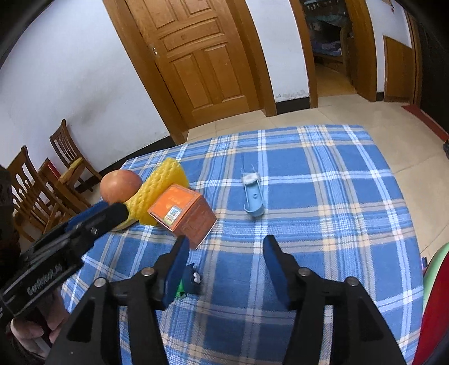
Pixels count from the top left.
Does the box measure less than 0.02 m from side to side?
No

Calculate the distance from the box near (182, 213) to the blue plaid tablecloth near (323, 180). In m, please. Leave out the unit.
0.159

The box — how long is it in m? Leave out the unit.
0.064

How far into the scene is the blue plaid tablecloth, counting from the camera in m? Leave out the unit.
0.179

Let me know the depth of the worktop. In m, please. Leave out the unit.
0.160

